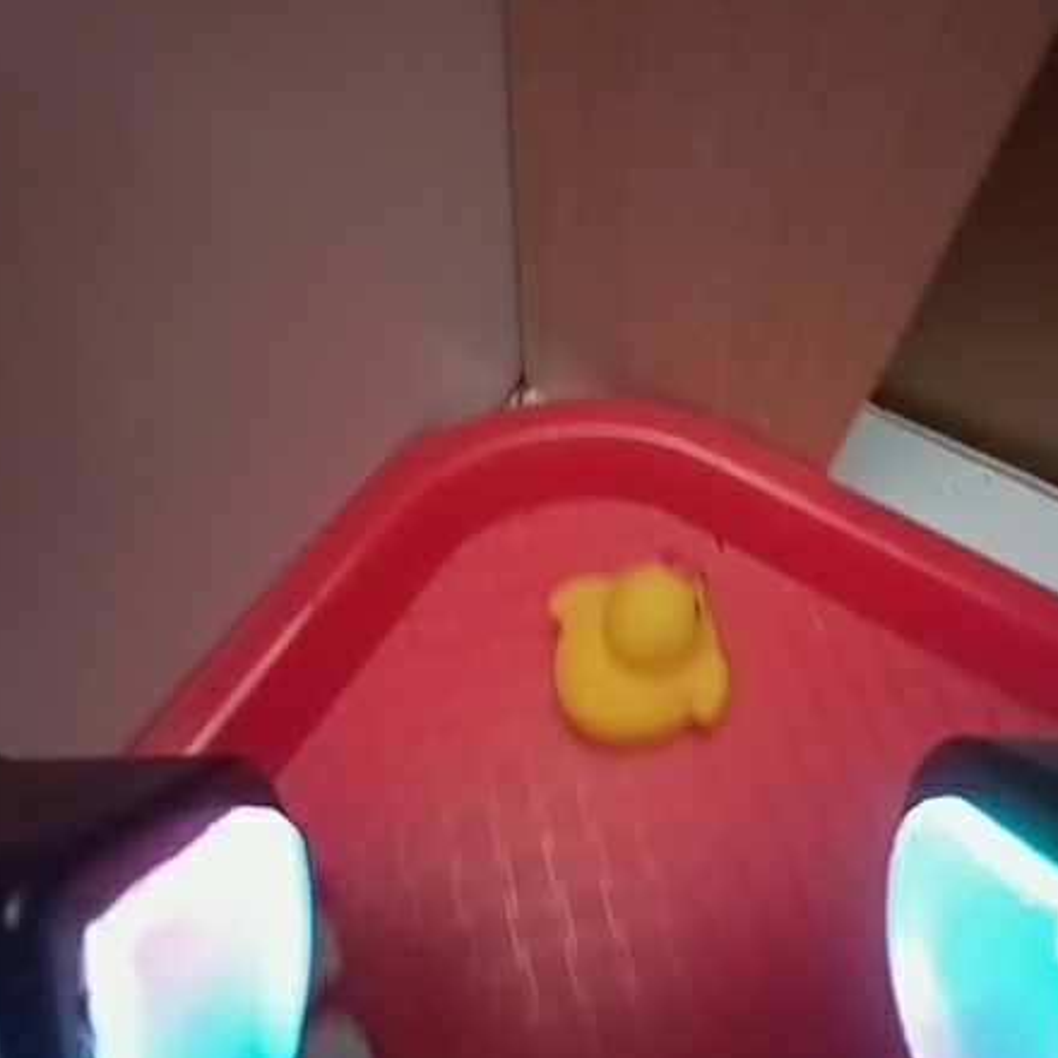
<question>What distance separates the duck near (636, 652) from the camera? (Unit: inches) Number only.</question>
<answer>5.6</answer>
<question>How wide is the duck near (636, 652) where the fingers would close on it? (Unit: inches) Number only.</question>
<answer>1.2</answer>
